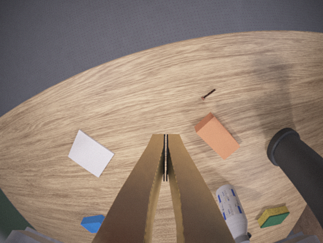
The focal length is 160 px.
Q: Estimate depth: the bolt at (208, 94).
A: 9.8in.
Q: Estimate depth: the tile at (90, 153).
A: 12.0in.
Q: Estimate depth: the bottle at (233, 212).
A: 9.8in.
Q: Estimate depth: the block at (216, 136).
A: 10.0in.
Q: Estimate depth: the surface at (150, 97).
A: 10.2in.
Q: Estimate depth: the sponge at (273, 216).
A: 13.1in.
